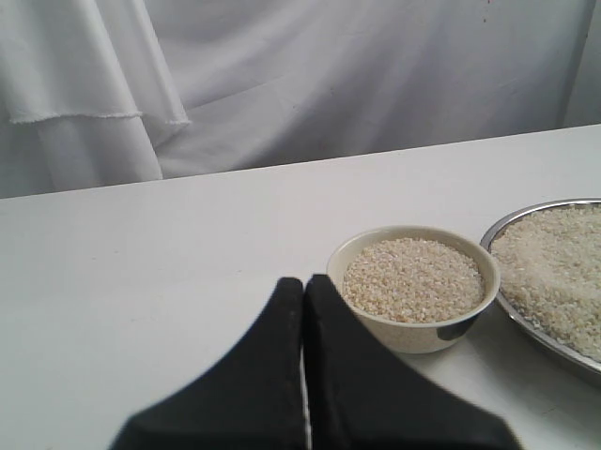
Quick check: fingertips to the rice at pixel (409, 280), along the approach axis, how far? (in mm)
around 219mm
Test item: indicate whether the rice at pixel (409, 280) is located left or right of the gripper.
right
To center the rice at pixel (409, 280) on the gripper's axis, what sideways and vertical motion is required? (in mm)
right by 86mm, down by 112mm
